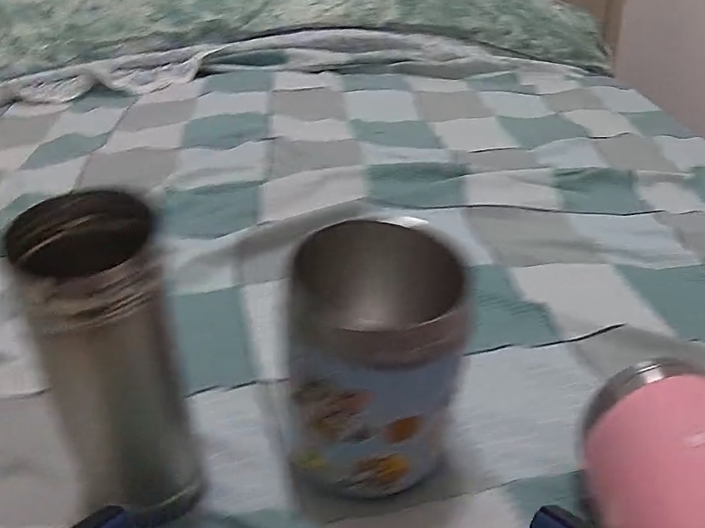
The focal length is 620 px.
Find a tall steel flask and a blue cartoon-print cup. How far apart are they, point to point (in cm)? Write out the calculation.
Tall steel flask: pixel (113, 354), depth ≈ 21.3 cm
Blue cartoon-print cup: pixel (379, 378), depth ≈ 23.6 cm
Gap in the image plane ≈ 9.6 cm
Depth gap = 23.6 − 21.3 = 2.3 cm
Total distance = √(gap in the image plane² + depth gap²) = √(9.6² + 2.3²) = 9.9 cm
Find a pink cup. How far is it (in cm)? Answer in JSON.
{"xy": [691, 462], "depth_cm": 21.3}
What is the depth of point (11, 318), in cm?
38.1
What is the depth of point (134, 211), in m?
0.217
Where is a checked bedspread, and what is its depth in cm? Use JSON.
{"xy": [421, 138], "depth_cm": 70.3}
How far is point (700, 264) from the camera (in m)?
0.482
